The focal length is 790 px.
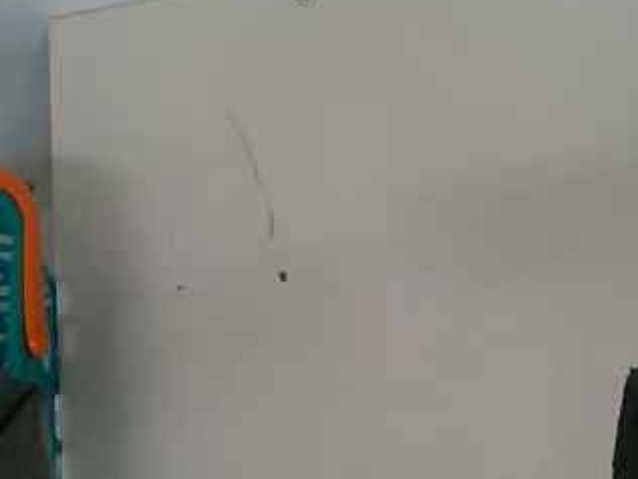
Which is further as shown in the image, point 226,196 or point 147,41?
point 147,41

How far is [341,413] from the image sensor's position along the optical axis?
39.8 cm

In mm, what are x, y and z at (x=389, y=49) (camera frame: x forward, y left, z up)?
(505, -45, 119)

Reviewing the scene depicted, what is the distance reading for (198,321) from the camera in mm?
434

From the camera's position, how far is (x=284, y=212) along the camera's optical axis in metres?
0.460

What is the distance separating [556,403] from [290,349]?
0.465 ft

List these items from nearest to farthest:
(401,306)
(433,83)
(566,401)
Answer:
1. (566,401)
2. (401,306)
3. (433,83)

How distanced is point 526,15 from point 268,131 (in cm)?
18.1

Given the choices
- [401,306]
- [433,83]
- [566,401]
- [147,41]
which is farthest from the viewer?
[147,41]

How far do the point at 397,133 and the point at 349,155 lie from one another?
3.2cm

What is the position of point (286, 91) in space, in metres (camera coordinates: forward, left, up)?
(0.500, 0.019, 0.090)

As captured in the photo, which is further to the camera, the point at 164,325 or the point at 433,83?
the point at 433,83

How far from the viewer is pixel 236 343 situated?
0.425m

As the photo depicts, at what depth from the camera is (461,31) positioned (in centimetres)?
50.5

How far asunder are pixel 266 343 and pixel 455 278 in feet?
0.355

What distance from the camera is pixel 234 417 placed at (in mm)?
405

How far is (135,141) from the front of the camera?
1.626ft

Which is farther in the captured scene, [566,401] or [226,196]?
[226,196]

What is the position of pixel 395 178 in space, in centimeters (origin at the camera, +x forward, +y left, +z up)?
(46.1, -4.5, 3.5)

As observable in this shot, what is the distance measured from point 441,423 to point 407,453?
0.076 ft

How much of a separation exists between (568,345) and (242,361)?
0.173 m

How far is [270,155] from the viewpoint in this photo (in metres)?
0.479

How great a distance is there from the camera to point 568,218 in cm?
43.4
